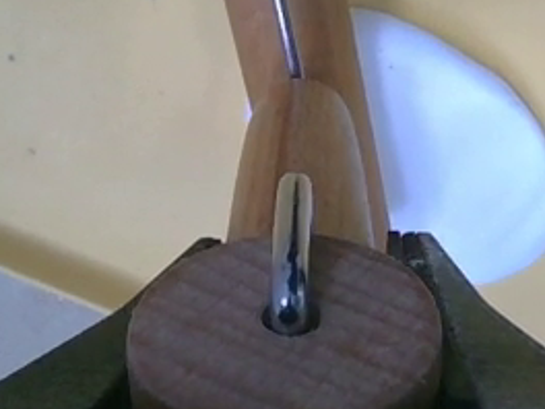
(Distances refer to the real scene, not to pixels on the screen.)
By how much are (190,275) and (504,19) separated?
0.557 ft

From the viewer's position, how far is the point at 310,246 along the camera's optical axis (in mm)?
98

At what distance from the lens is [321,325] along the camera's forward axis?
9.0cm

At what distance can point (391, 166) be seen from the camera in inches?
10.03

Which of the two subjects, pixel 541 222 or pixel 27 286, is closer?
pixel 541 222

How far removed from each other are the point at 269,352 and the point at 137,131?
19.7 cm

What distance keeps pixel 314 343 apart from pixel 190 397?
0.042ft

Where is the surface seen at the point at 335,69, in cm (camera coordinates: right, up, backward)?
(1.4, 3.1, -19.9)

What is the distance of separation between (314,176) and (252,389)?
0.063 meters

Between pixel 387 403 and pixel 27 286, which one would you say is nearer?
pixel 387 403

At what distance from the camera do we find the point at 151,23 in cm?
26.1

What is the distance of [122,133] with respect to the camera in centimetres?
27.8

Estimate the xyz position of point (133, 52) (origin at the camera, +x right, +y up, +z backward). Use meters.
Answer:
(-0.041, 0.046, -0.266)

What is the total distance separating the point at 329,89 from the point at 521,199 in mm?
95

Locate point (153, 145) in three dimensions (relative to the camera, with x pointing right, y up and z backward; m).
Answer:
(-0.036, 0.019, -0.277)

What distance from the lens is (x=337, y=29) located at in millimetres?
201

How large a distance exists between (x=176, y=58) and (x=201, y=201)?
4.6 centimetres

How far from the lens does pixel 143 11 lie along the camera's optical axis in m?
0.260

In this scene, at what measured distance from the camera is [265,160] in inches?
5.99

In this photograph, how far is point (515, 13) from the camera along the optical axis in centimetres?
23.7

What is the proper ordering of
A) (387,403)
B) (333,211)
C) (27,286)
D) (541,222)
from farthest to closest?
(27,286) > (541,222) > (333,211) > (387,403)

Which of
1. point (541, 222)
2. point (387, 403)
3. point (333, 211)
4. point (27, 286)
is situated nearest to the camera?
point (387, 403)
